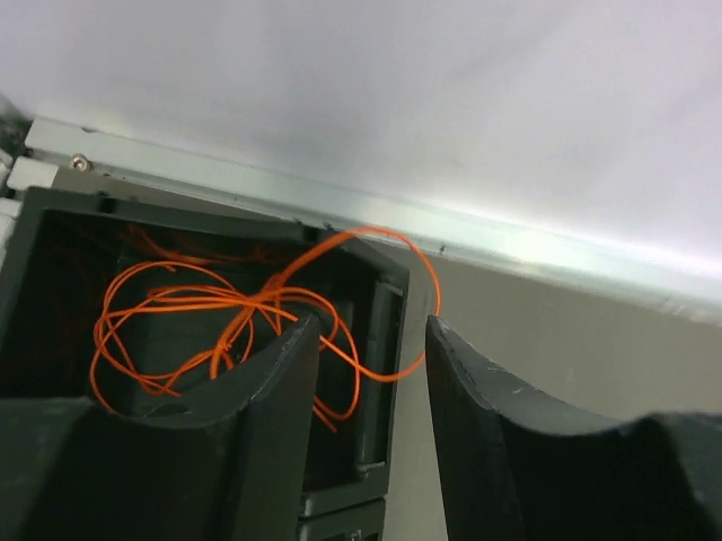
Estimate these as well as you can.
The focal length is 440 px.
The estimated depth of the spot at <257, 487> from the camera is 77 millimeters.
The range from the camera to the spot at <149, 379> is 250 millimeters.
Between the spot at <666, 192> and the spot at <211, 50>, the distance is 234 millimeters.
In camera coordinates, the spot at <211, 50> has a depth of 195 millimeters.
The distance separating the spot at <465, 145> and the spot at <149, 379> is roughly 218 millimeters.
